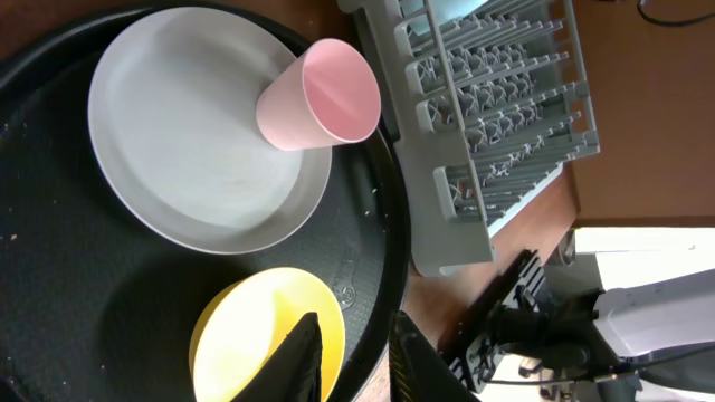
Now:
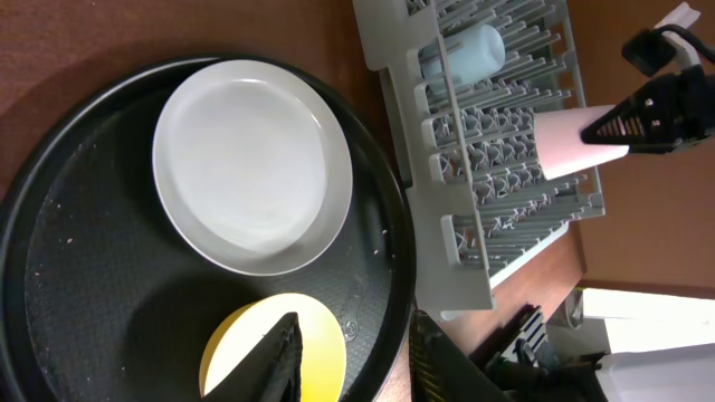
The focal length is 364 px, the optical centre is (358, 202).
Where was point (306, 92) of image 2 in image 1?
[272, 42]
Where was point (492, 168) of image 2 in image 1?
[483, 112]
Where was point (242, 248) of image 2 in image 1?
[216, 225]
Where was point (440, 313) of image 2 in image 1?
[439, 269]
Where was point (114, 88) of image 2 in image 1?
[34, 52]
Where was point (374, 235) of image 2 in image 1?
[364, 194]
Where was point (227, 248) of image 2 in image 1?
[202, 226]
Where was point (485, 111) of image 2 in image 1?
[472, 51]
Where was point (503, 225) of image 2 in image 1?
[497, 172]
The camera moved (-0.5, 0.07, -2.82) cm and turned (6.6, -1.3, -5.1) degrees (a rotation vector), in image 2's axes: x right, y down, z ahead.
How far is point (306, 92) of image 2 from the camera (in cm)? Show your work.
Same point in image 1: (272, 42)
Lens distortion: small
Without the rotation = (272, 42) rotated by (-6.6, 1.3, 5.1) degrees = (296, 84)
Disparity in x = 296 - 306 = -10 px
Pixels from centre = 296 - 358 = -62 px
Depth = (focal length × move right - pixels from centre × move ahead) / disparity = (364 × (-0.5) - (-62) × (-2.82)) / (-10) = (-182 - 174.84) / (-10) = -356.84 / (-10) = 35.7 cm
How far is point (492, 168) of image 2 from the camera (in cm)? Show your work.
Same point in image 1: (483, 112)
Lens distortion: small
Without the rotation = (483, 112) rotated by (-6.6, 1.3, 5.1) degrees = (495, 166)
Disparity in x = 495 - 492 = 3 px, too small to triangulate
Depth ≈ 58.6 cm
